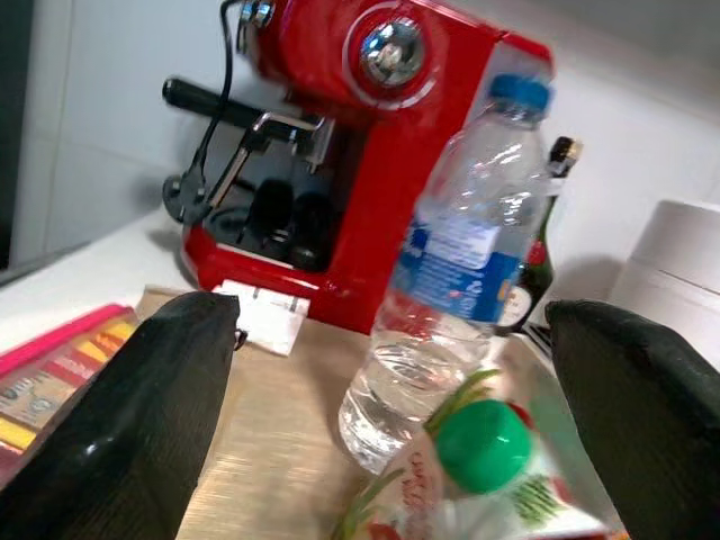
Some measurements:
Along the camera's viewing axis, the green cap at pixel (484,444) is 14.0 cm out.
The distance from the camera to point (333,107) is 37.9 cm.
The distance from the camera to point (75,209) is 58.6 cm.
